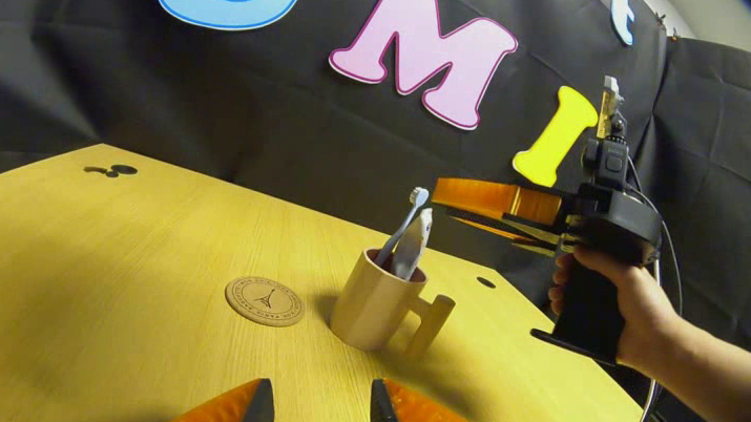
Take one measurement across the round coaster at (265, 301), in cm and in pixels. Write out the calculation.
Actual size ~ 9.1 cm
Edge pixels: (224, 291), (303, 311)
Apparent size = sqrt((303 - 224)**2 + (311 - 291)**2) = 81 px
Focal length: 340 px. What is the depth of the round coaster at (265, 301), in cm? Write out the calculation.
Distance = focal length * actual size / apparent size = 340 * 9.1 / 81 = 38.2 cm
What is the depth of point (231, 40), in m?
0.510
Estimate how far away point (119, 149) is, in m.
0.627
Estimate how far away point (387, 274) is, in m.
0.320
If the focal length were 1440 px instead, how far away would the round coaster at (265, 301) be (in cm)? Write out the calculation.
Distance = focal length * actual size / apparent size = 1440 * 9.1 / 81 = 161.8 cm
